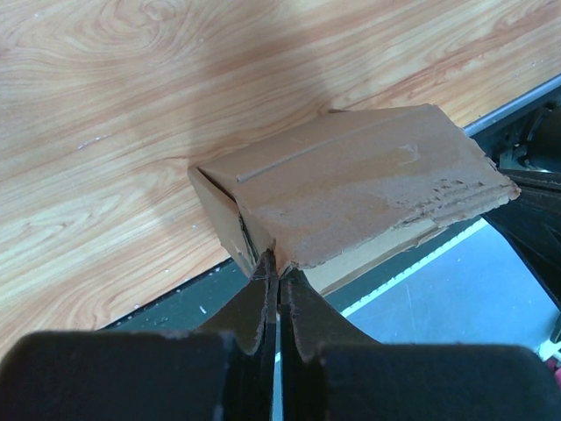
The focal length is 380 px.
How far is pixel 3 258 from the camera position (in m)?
0.214

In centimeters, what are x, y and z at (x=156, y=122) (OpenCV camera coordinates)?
(-7.3, -5.1, 22.2)

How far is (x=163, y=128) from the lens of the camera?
0.225 meters

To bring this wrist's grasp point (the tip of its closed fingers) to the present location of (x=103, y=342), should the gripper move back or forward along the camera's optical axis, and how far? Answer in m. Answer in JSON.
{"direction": "back", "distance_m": 0.117}

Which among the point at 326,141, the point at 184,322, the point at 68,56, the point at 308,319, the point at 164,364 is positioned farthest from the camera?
the point at 184,322

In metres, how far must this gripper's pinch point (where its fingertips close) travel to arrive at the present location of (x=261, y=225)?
0.020

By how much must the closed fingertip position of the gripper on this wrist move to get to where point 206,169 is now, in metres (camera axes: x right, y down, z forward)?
(-0.043, -0.042, 0.072)

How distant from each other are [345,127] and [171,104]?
105 millimetres

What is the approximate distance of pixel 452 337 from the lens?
50.0 cm

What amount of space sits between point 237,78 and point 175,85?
0.038 metres

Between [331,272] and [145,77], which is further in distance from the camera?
[145,77]

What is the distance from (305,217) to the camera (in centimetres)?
13.5

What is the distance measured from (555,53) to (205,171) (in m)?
0.362

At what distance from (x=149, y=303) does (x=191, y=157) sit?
111 millimetres

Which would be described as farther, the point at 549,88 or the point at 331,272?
the point at 549,88

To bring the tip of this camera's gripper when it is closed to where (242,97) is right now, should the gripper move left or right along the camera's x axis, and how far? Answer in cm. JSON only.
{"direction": "left", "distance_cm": 2.4}

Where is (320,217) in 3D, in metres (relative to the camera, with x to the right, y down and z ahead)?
(0.014, 0.003, 0.134)

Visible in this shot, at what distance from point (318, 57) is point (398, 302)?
0.893 ft

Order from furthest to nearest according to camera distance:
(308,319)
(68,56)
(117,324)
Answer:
1. (117,324)
2. (68,56)
3. (308,319)

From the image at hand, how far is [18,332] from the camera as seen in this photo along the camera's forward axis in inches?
9.29

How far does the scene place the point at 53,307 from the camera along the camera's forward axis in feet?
0.784

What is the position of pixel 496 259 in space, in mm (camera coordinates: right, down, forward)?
(270, 61, 467)

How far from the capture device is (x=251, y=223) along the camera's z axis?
0.145 m

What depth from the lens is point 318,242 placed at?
12.6cm

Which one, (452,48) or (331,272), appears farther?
(452,48)

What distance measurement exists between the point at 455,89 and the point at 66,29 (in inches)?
11.31

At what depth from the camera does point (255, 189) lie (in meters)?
0.149
